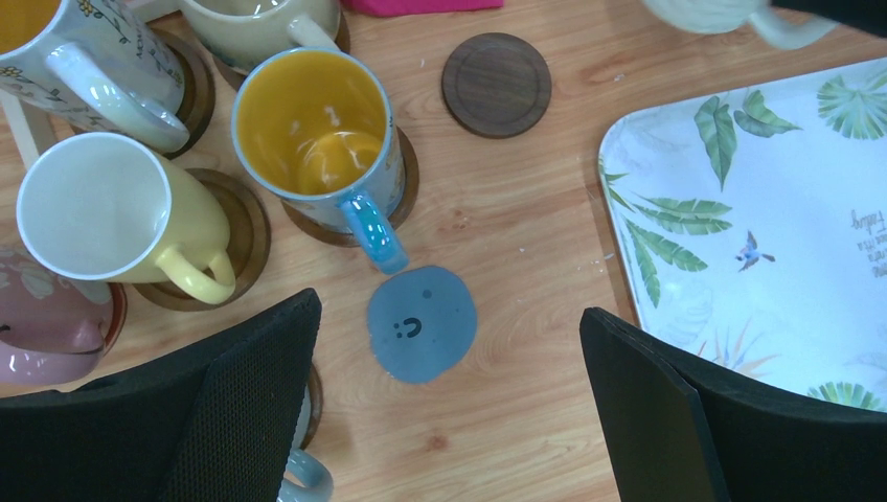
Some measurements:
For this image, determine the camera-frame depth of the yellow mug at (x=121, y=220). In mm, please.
302
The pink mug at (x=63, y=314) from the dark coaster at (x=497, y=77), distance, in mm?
347
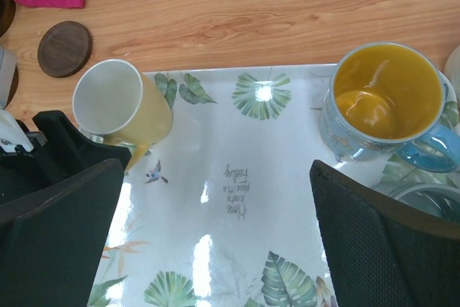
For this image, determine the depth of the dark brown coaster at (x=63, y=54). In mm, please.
473
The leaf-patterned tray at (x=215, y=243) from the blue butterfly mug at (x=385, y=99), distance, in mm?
248
